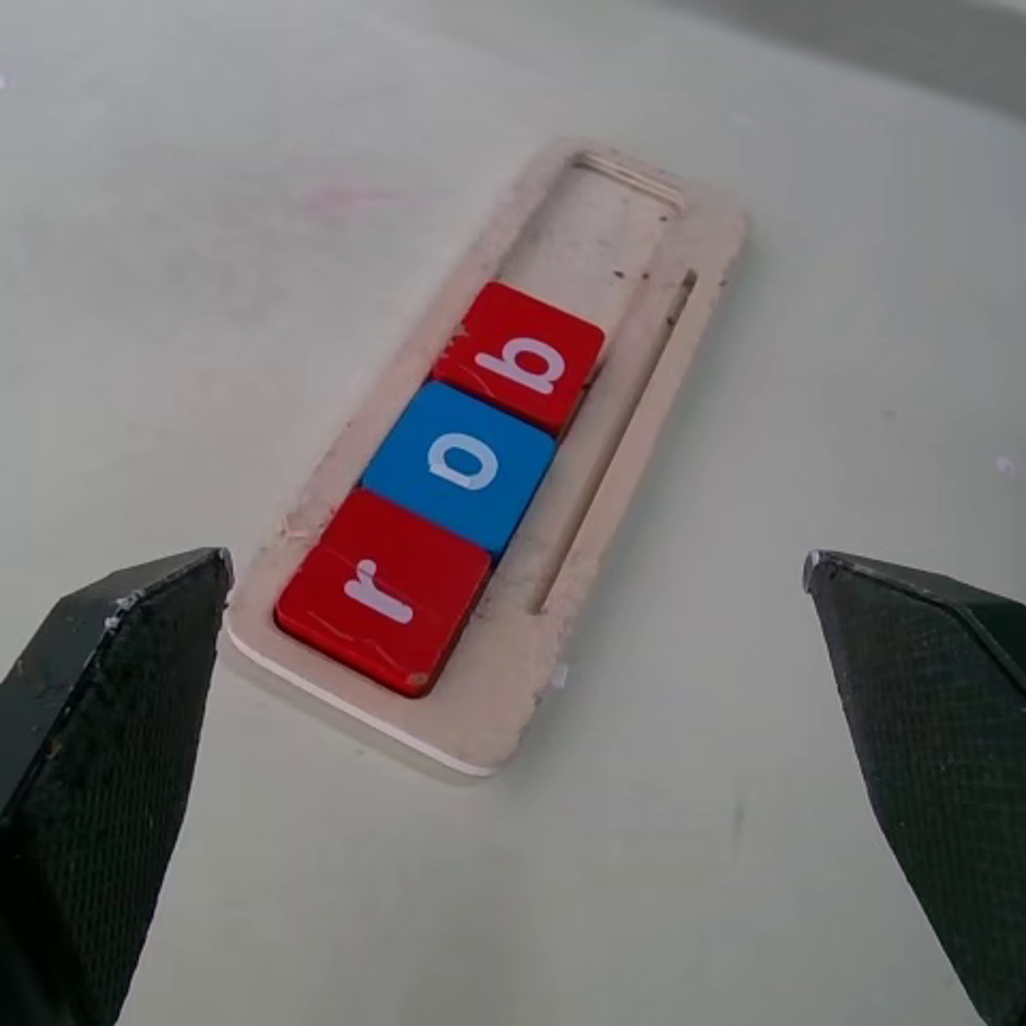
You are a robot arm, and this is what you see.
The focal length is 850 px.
I'd like the distance from the camera to the wooden tray @ (627,246). [metres]
0.216
What's the actual width across the wooden tray @ (627,246) (metres)?
0.059
